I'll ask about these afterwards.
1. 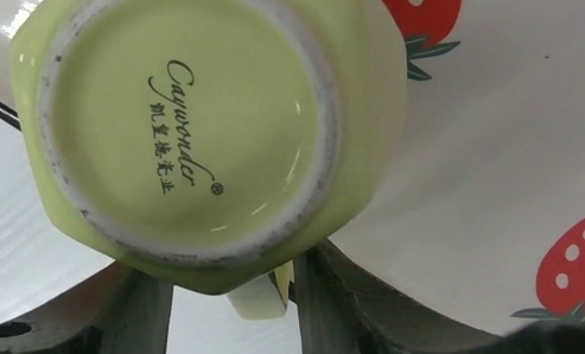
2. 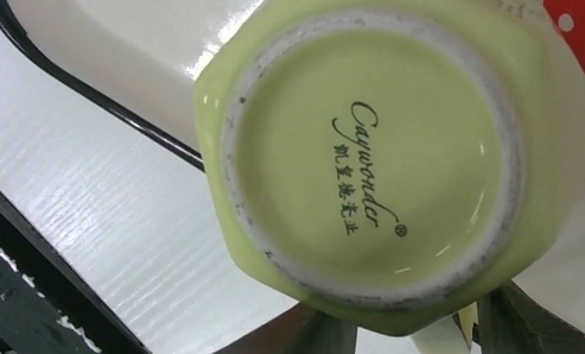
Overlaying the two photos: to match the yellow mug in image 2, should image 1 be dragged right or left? Right.
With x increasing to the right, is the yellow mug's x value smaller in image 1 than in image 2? Yes.
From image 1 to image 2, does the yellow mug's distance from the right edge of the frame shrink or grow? Shrink.
